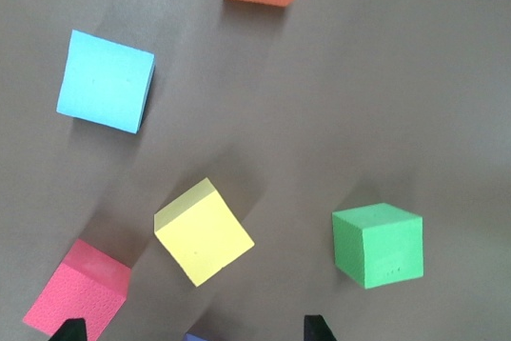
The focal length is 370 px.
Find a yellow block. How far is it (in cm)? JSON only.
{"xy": [197, 228], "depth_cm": 30.4}
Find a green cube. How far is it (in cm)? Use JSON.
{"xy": [377, 237], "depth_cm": 33.4}
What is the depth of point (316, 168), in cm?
37.4
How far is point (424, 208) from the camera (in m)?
0.405
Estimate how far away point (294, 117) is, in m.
0.360
